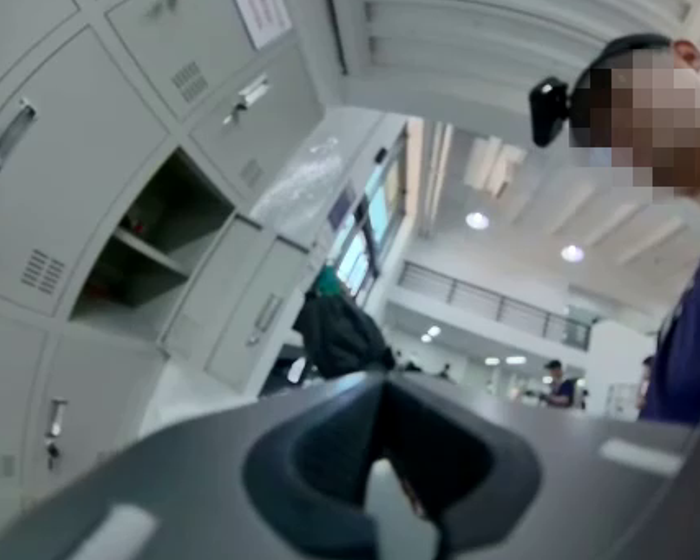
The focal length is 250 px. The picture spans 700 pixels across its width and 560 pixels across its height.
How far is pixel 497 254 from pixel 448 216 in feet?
5.289

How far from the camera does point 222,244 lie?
2.090 ft

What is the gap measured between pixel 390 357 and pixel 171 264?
61.6 cm

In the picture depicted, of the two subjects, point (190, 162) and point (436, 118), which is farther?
point (436, 118)

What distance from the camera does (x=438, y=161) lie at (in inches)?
169.21

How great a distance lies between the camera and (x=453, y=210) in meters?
5.564

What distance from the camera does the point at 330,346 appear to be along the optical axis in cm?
25.2

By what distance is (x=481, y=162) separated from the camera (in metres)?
3.971

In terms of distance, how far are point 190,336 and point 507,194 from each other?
18.002ft

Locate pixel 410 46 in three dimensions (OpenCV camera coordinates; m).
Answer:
(0.347, -1.480, 1.136)

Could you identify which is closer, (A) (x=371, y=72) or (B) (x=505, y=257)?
(A) (x=371, y=72)

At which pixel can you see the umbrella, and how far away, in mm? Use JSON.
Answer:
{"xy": [341, 333], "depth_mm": 251}

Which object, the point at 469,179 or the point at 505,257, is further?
the point at 505,257

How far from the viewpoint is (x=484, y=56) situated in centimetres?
97.5

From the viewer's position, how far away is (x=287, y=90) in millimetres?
594

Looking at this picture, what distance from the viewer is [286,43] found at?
0.492 meters

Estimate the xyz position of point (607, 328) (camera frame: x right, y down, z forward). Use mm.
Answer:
(6403, 1450, 4330)

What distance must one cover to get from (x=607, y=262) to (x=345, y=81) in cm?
683.8
